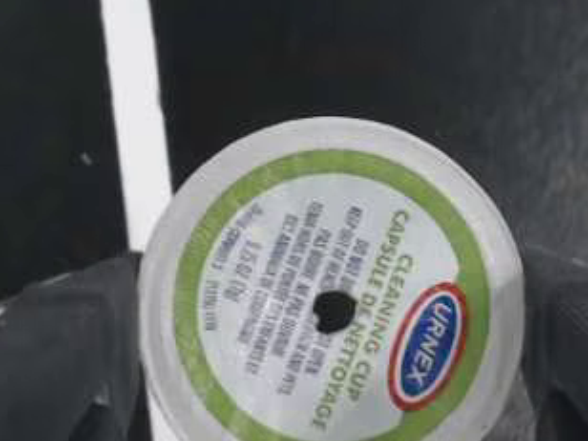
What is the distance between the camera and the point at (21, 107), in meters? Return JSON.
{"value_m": 0.236}

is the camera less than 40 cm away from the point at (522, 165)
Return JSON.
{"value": true}

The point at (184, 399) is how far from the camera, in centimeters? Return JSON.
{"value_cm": 12.4}

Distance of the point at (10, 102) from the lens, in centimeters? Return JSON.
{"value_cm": 23.6}

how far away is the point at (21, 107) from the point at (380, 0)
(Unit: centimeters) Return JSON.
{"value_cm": 7.1}

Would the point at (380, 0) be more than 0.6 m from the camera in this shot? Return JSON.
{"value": false}

